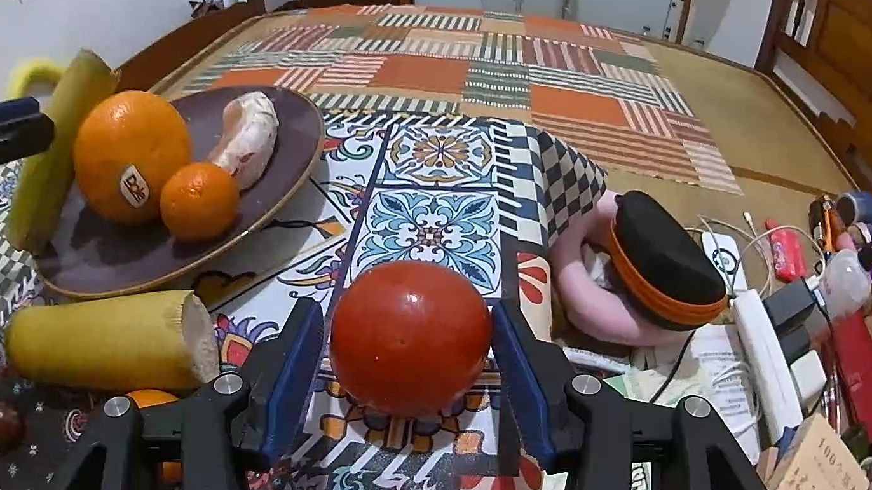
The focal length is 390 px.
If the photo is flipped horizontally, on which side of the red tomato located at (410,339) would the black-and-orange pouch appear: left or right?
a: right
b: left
b: left
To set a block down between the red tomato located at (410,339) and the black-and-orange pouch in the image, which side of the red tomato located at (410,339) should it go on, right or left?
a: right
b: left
a: right
